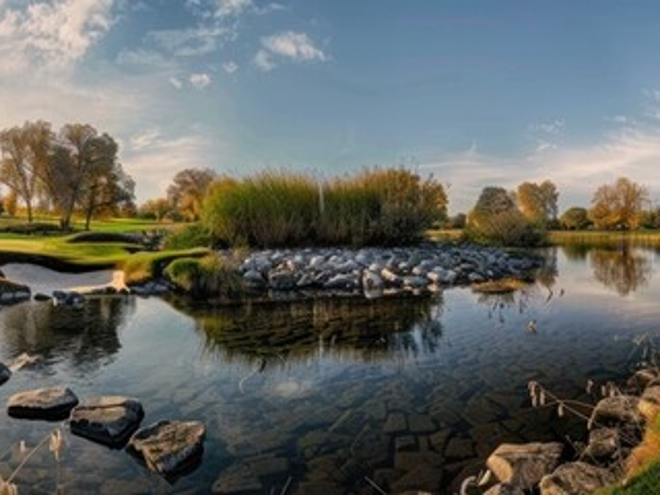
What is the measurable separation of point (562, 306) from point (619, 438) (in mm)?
13958

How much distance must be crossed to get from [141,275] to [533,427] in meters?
19.8

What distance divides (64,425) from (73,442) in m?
0.70

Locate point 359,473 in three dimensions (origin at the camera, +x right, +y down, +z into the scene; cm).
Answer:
(27, 243, 898)

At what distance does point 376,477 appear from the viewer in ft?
29.1

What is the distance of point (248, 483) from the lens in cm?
854

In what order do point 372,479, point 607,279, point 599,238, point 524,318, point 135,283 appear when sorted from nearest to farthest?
point 372,479, point 524,318, point 135,283, point 607,279, point 599,238

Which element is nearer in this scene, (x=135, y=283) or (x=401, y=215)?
(x=135, y=283)

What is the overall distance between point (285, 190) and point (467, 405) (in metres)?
26.7

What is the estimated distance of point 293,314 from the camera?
70.7 feet

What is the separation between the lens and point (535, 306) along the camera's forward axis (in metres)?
23.4

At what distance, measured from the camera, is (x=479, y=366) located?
1465cm

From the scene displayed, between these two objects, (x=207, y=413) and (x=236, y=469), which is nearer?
(x=236, y=469)

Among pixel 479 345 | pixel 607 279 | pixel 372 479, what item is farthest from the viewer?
pixel 607 279

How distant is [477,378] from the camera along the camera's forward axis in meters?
13.6

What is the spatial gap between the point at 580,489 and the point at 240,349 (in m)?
9.20

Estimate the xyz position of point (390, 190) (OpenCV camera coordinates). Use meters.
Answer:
(2.71, -2.78, 41.18)

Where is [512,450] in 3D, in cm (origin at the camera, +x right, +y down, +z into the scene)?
(186, 216, 917)

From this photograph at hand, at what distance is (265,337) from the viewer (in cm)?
1776

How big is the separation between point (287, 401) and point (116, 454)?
10.7 feet

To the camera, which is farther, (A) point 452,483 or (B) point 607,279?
(B) point 607,279

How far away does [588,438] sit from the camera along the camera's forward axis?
10385 millimetres

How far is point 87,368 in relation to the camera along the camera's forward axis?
14.1m
